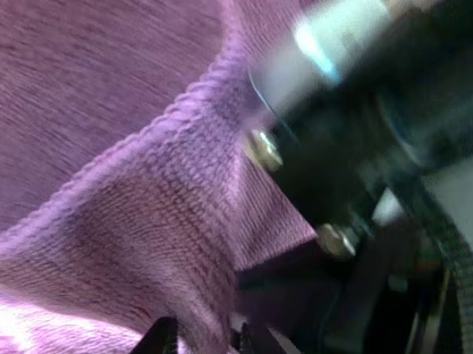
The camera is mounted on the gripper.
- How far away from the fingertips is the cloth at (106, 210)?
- Distance is 54 mm.
